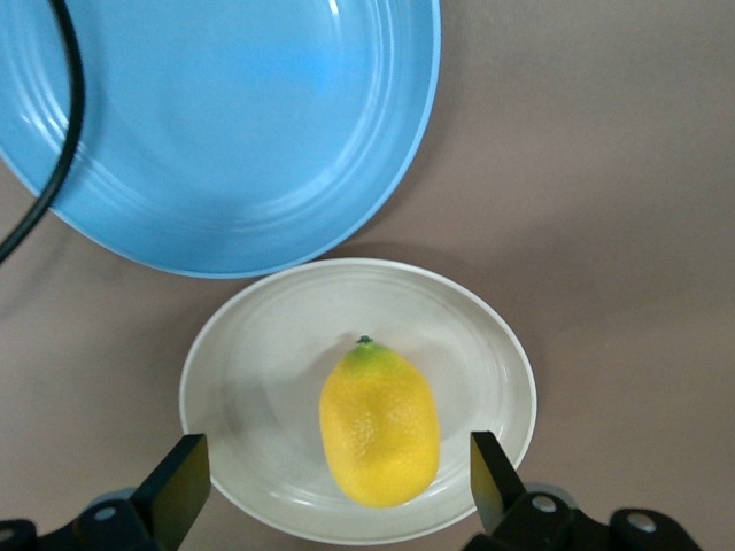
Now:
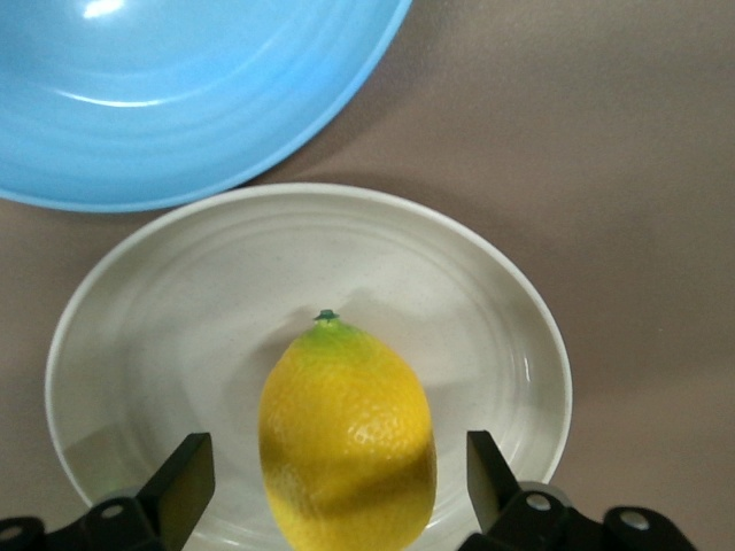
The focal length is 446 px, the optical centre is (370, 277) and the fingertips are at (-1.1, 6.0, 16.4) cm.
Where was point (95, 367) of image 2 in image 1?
[208, 375]
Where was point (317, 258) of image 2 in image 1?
[357, 299]
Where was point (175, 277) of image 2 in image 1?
[261, 314]
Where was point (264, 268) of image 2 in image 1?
[321, 306]
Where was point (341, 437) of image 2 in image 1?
[375, 419]
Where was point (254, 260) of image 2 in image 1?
[314, 301]
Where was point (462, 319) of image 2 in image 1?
[459, 339]
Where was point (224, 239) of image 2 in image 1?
[294, 290]
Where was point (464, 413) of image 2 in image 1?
[463, 406]
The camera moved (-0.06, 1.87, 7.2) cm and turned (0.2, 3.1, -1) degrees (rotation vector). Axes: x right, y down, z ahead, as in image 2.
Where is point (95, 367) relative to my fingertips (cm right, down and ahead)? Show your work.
Match in image 1: (208, 375)
Lens distortion: small
Without the rotation = (208, 375) rotated by (-0.2, -3.1, 1) degrees = (178, 376)
Parallax in x = 178 - 95 = 83 px
Pixels from centre = 178 - 370 = -192 px
Depth = (focal length * move right - pixels from centre * move ahead) / parallax = (446 * (-0.06) - (-192) * 7.2) / 83 = (-26.76 - (-1382.4)) / 83 = 1355.64 / 83 = 16.3 cm
Right of the camera ~ -10.2 cm
Down from the camera ~ 3.4 cm
Offset = (right, down, depth) - fingertips = (-10.2, 3.4, 16.3) - (-1.1, 6.0, 16.4) = (-9.1, -2.6, -0.1) cm
Between the fingers? no
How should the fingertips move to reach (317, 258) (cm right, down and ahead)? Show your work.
Match in image 1: (357, 299)
Lens distortion: small
Without the rotation = (357, 299) rotated by (-0.2, -3.1, 1) degrees = (332, 300)
Parallax in y = 300 - 258 = 42 px
Pixels from centre = 300 - 277 = 23 px
Depth = (focal length * move down - pixels from centre * move ahead) / parallax = (446 * 1.87 - 23 * 7.2) / 42 = (834.02 - 165.6) / 42 = 668.42 / 42 = 15.9 cm
Right of the camera = (x - centre x) * depth / focal length = (317 - 370) * 15.9 / 446 = -1.9 cm
Down from the camera = (y - centre y) * depth / focal length = (258 - 277) * 15.9 / 446 = -0.7 cm
Offset = (right, down, depth) - fingertips = (-1.9, -0.7, 15.9) - (-1.1, 6.0, 16.4) = (-0.8, -6.7, -0.5) cm
Between the fingers? no
